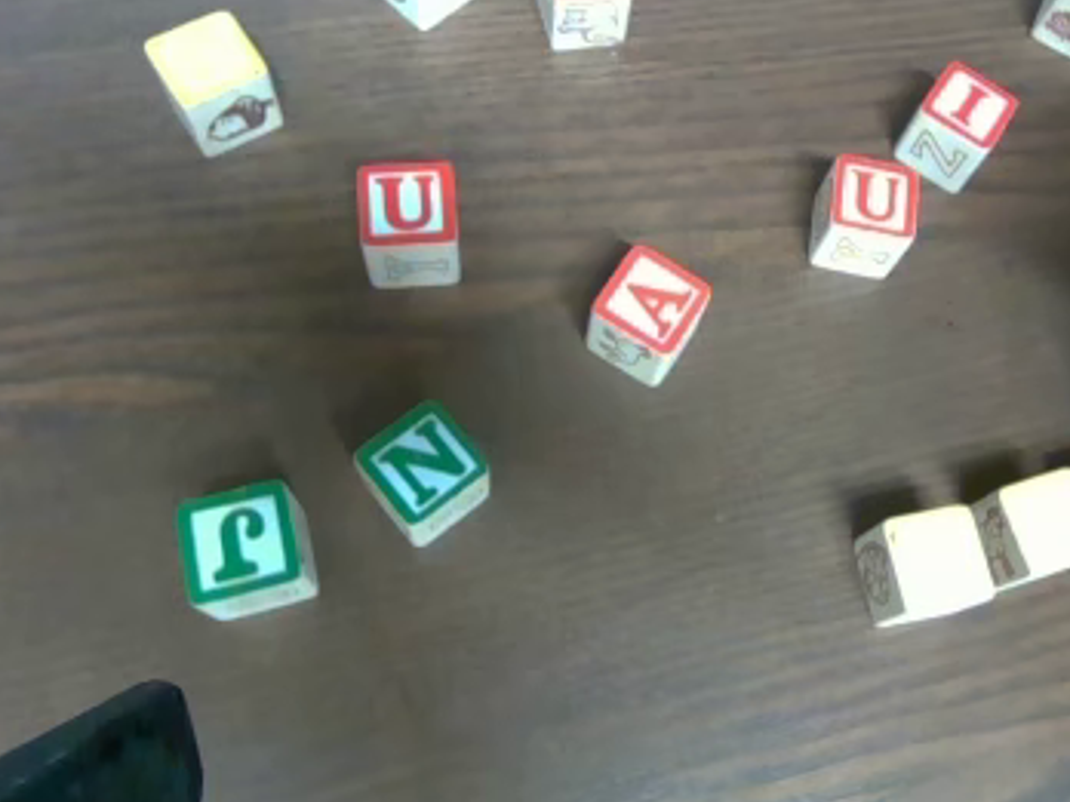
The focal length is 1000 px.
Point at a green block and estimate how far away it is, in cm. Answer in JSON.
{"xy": [422, 462], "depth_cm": 28.9}
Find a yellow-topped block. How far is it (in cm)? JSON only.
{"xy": [204, 53], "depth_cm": 32.4}
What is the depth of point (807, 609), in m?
0.322
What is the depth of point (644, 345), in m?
0.314
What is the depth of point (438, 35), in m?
0.377
